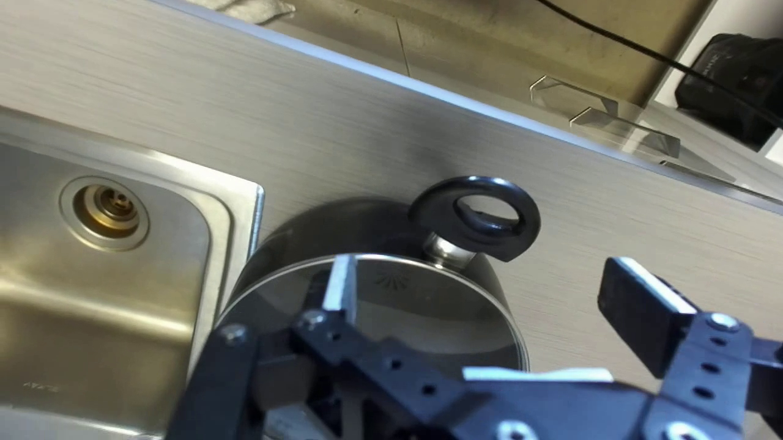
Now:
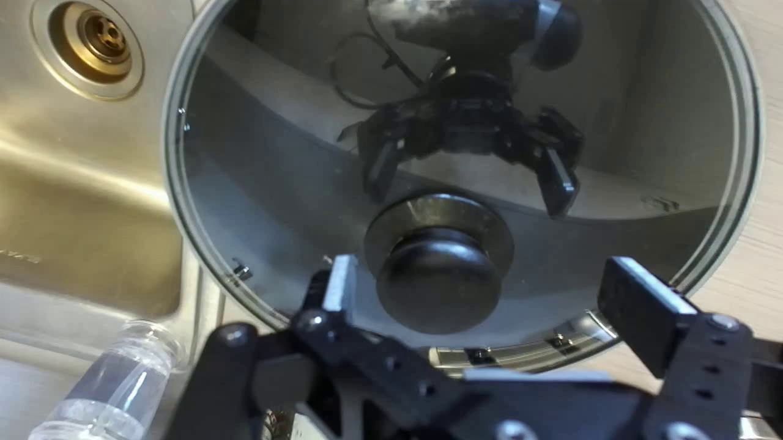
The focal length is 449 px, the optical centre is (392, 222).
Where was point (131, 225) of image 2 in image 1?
[131, 349]
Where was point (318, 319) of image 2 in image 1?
on the gripper
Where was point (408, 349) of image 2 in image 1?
on the gripper
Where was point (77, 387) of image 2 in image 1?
out of view
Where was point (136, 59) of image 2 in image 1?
[142, 216]
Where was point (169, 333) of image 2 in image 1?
out of view
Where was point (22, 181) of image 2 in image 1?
[37, 318]
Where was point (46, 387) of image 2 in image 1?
out of view
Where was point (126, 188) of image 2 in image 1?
[126, 316]
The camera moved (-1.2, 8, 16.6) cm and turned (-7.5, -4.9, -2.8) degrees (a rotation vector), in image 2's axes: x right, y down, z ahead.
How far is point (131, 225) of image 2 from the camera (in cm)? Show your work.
Match in image 1: (131, 349)
Lens distortion: small
With the camera's turn undone = (131, 349) rotated by (7.5, 4.9, 2.8) degrees = (182, 272)
Parallax in x = 182 - 131 = 51 px
Pixels from centre = 182 - 392 = -210 px
Depth = (focal length * move right - pixels from centre * move ahead) / parallax = (449 * (-1.2) - (-210) * 16.6) / 51 = (-538.8 - (-3486)) / 51 = 2947.2 / 51 = 57.8 cm
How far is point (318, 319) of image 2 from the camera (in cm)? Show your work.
Match in image 1: it moves with the camera, so can't triangulate
Estimated depth ≈ 11.4 cm
